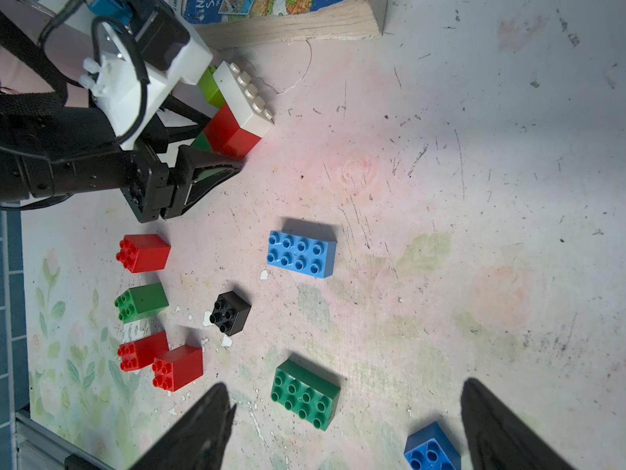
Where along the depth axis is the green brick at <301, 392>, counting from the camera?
25.9 cm

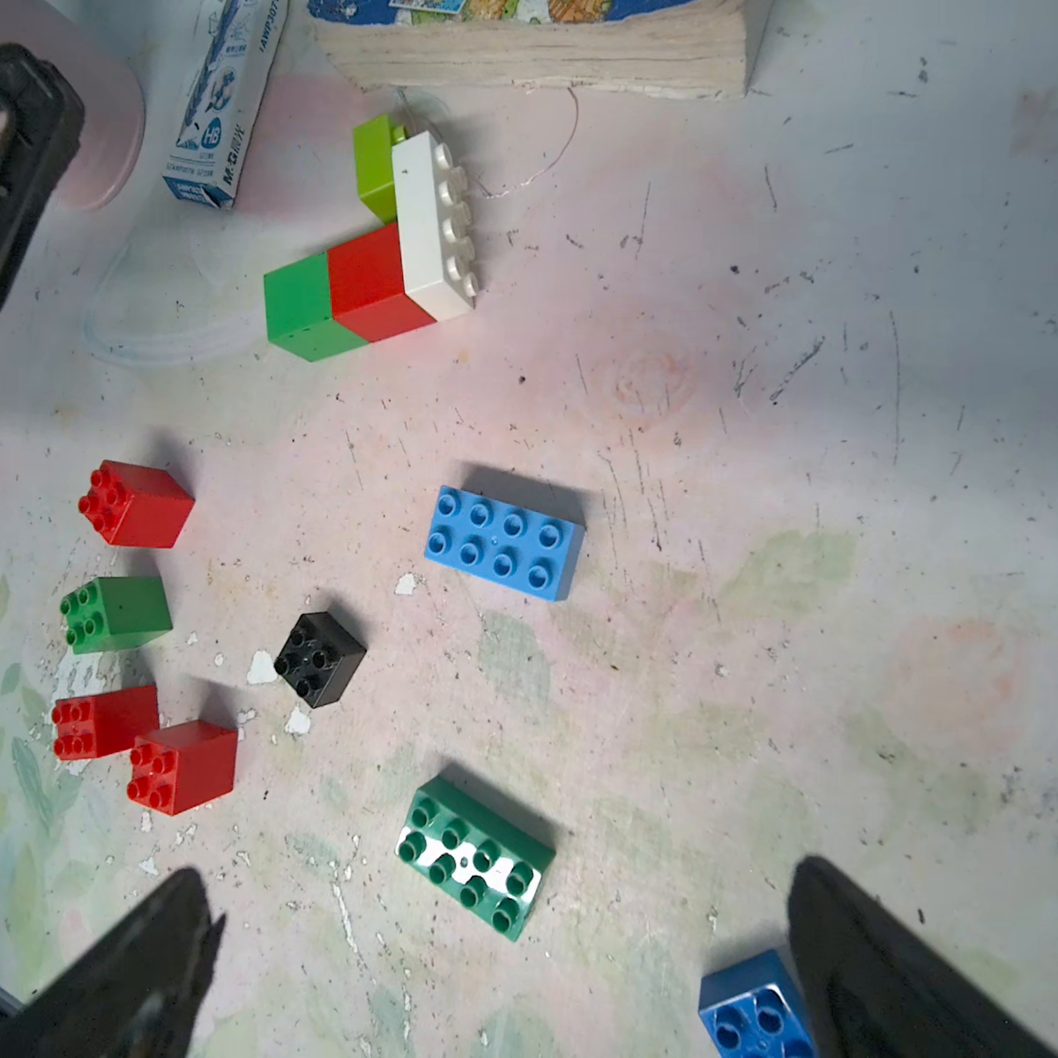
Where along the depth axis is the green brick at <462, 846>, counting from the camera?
25.9 cm

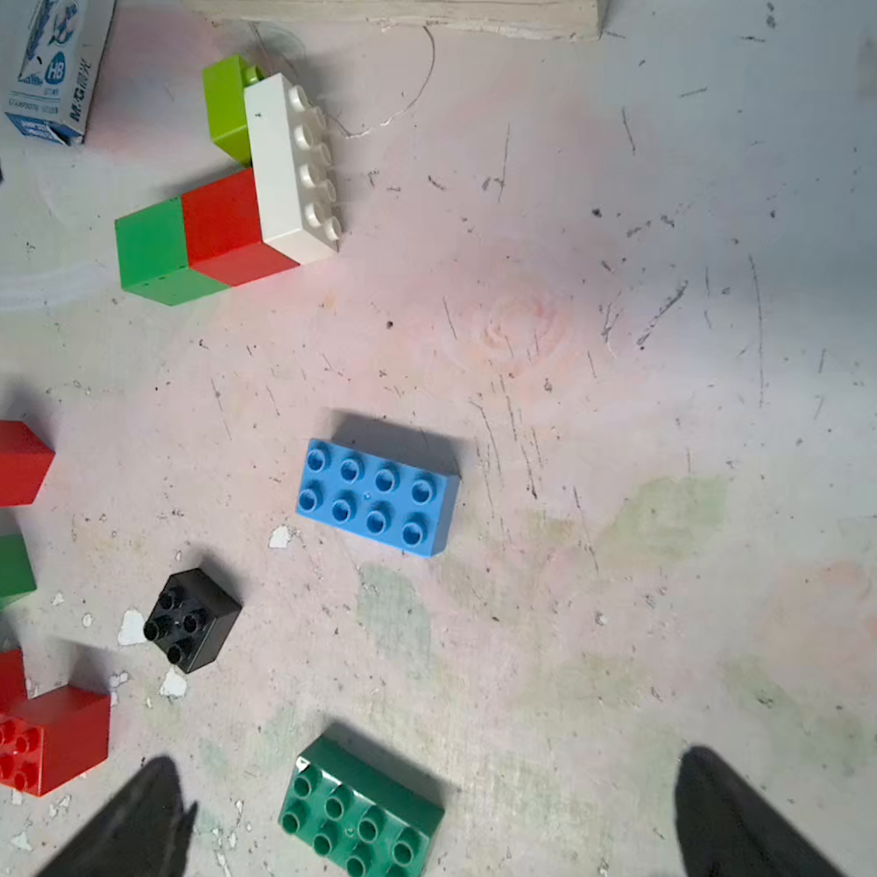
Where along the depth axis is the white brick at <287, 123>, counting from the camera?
25.6 cm

